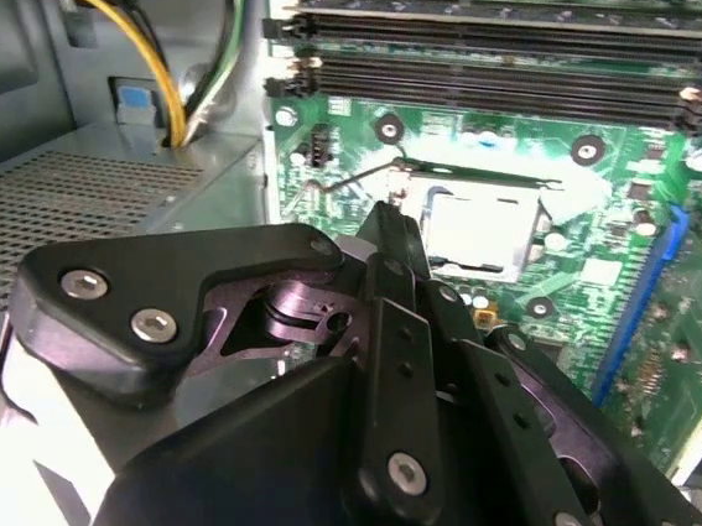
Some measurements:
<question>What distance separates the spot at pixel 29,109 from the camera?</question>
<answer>about 21.7 centimeters</answer>
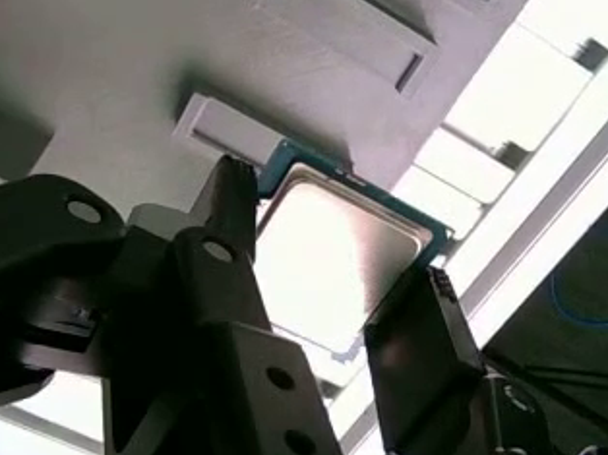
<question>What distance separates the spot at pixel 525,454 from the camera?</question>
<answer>about 10.3 centimeters</answer>
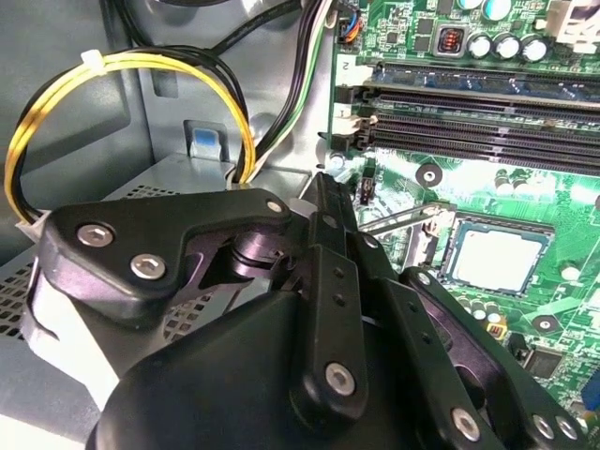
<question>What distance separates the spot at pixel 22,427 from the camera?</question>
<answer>about 8.6 centimeters</answer>
